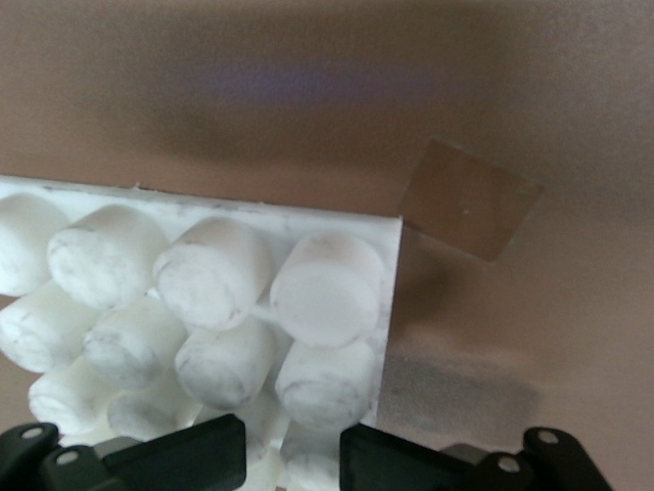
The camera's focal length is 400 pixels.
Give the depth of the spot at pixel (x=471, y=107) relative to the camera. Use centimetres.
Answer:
10.1
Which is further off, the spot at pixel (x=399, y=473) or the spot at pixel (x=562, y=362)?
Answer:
spot at pixel (x=562, y=362)
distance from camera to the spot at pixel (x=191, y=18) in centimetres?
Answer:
10.7
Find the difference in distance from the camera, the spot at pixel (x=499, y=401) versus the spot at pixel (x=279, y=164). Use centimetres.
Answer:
2.3
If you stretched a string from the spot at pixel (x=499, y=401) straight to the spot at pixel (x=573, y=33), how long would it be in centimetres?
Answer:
11.9
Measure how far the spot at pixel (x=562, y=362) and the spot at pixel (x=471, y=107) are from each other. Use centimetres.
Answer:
9.0
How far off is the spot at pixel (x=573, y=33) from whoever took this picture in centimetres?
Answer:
8.9
